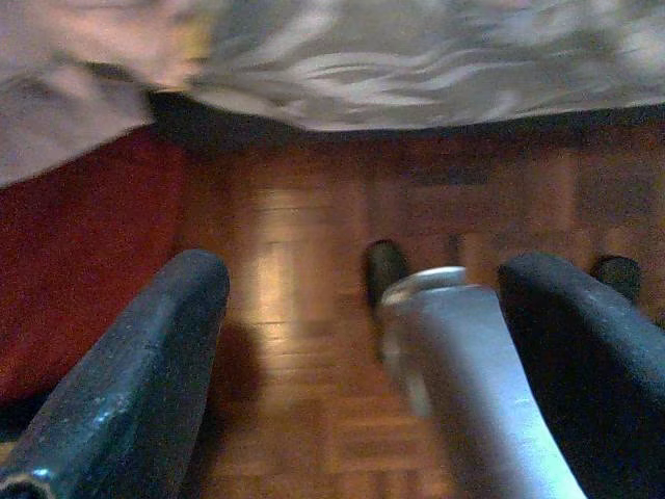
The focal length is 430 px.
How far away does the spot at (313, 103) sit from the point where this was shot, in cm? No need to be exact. 36 centimeters.
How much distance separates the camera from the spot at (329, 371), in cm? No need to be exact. 66 centimeters.
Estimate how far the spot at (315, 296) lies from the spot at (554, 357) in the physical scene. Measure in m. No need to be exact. 0.58 meters.
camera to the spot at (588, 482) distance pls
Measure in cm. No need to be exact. 7 centimeters.
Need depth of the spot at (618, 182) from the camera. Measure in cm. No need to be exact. 63 centimeters.
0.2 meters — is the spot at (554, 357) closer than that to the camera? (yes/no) Yes.
